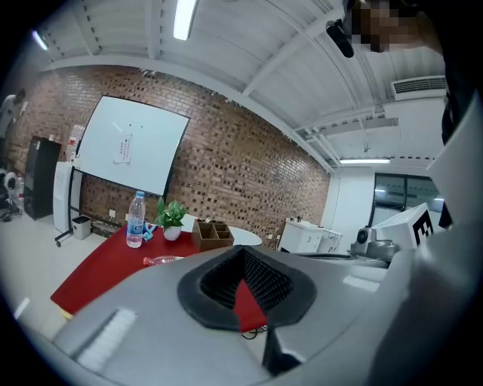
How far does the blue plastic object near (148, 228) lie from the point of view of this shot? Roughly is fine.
Approx. 48 cm.
